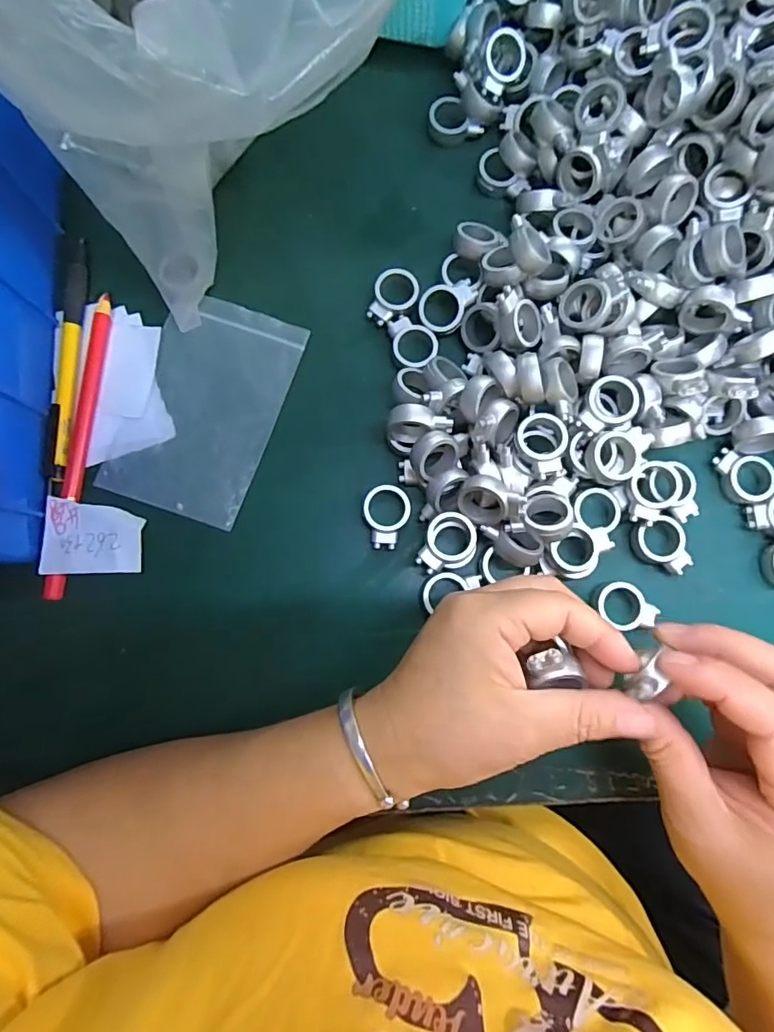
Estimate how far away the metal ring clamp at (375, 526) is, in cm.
28.4
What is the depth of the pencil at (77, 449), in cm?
28.4
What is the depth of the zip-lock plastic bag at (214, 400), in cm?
29.5
